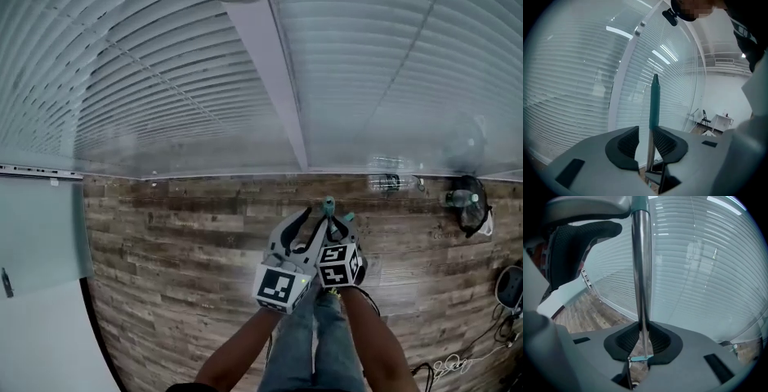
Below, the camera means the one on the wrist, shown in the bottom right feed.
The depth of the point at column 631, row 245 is 223 millimetres.
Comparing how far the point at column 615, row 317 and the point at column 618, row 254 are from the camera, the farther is the point at column 615, row 317.
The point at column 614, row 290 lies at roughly 568 millimetres from the camera.
